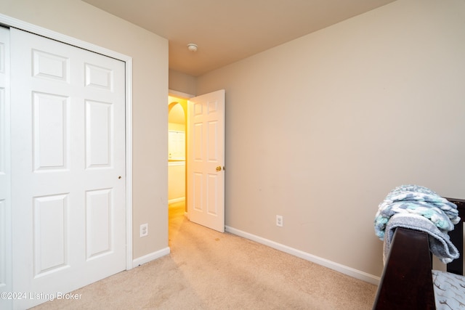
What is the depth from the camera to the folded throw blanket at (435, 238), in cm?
80.8
